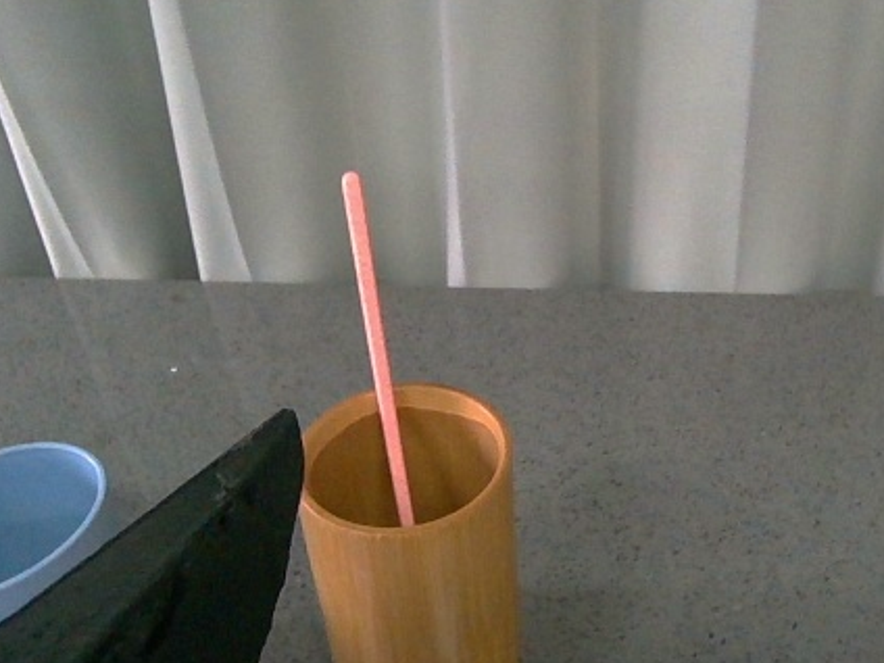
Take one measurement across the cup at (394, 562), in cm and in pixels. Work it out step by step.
True size ≈ 7.4 cm
Edges: (311, 566), (513, 557)
Apparent size = √((513 − 311)² + (566 − 557)²) = 202 px
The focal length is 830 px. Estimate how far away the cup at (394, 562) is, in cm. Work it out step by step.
Depth = focal length × true size ÷ apparent size = 830 × 7.4 ÷ 202 = 30.4 cm
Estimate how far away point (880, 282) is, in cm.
65.5
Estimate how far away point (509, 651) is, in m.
0.345
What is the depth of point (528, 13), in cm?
54.3
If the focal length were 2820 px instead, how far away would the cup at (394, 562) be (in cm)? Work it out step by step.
Depth = focal length × true size ÷ apparent size = 2820 × 7.4 ÷ 202 = 103.3 cm
